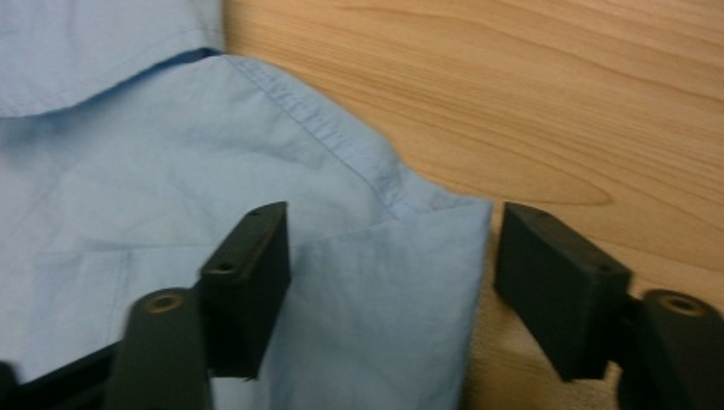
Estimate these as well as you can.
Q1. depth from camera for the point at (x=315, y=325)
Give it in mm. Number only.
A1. 87

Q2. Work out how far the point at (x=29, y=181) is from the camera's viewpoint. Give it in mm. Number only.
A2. 119

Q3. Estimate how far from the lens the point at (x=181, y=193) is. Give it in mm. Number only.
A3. 113

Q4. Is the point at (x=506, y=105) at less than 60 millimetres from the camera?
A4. No

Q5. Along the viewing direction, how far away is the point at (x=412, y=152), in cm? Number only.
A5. 12.0

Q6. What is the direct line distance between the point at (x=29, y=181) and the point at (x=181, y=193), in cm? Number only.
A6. 5.3

